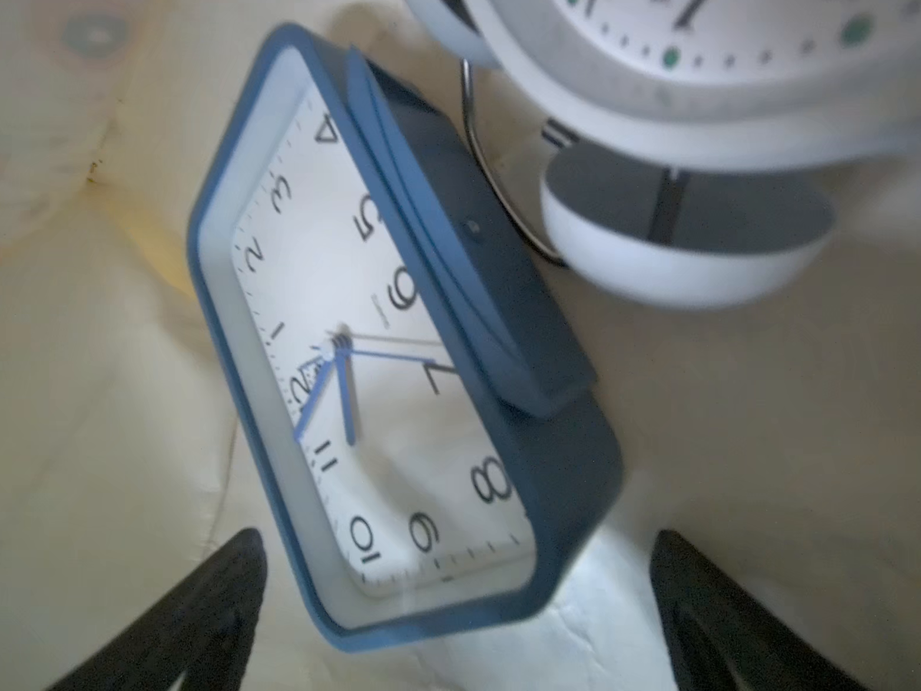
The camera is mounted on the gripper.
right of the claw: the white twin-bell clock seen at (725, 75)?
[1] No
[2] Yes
2
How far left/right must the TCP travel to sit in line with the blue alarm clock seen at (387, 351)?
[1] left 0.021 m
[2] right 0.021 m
1
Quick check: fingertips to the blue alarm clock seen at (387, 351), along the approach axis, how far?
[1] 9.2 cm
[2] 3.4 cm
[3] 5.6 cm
2
